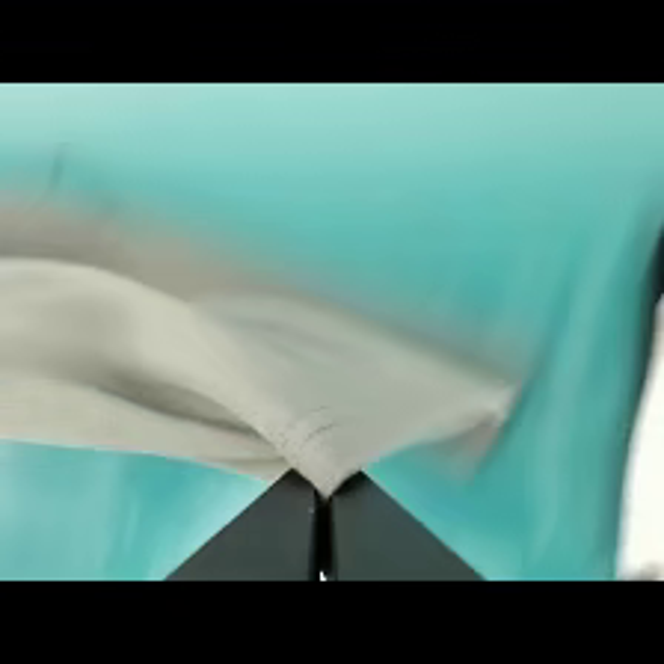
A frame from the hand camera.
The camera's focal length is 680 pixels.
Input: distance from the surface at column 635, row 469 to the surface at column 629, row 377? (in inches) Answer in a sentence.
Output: In the real scene, the surface at column 635, row 469 and the surface at column 629, row 377 are separated by 2.2 inches, point to point.
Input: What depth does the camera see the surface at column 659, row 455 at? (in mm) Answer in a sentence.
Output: From where the picture was taken, the surface at column 659, row 455 is about 413 millimetres away.
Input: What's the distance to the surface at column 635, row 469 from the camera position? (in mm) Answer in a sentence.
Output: From the viewpoint of this photo, the surface at column 635, row 469 is 417 millimetres away.
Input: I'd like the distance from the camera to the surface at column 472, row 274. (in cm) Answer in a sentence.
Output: From the viewpoint of this photo, the surface at column 472, row 274 is 41.5 centimetres away.
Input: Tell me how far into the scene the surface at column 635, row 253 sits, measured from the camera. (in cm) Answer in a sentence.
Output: The surface at column 635, row 253 appears at a camera distance of 42.2 centimetres.
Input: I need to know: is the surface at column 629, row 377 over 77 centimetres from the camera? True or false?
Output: False
